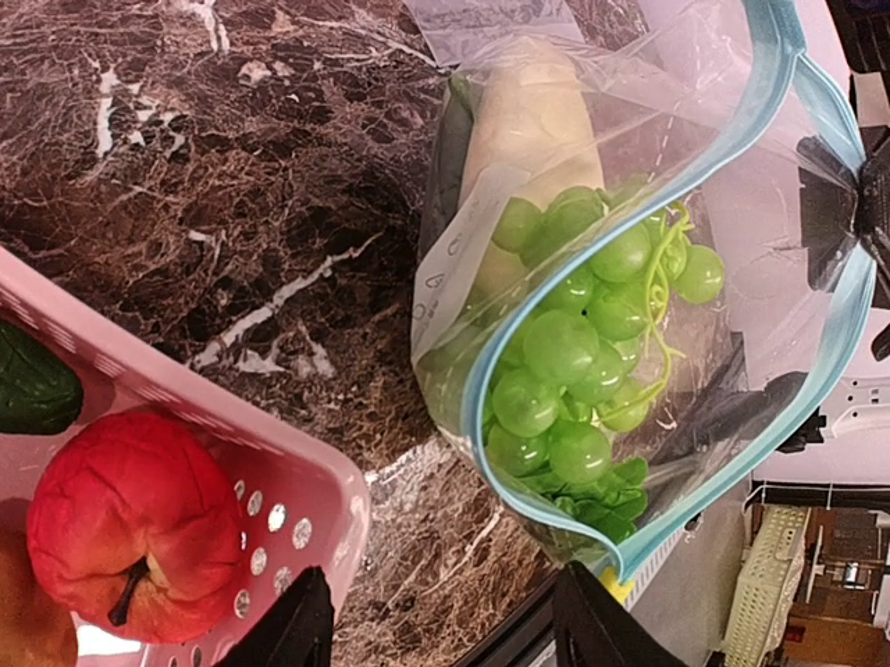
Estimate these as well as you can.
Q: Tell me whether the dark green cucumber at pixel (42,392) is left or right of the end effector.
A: Left
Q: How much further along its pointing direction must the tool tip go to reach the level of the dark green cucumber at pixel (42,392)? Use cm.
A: Approx. 2.3 centimeters
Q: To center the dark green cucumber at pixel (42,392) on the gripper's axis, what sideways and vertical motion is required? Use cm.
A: 11.2 centimeters left, 3.1 centimeters up
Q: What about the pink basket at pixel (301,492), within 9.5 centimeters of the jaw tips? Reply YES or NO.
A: YES
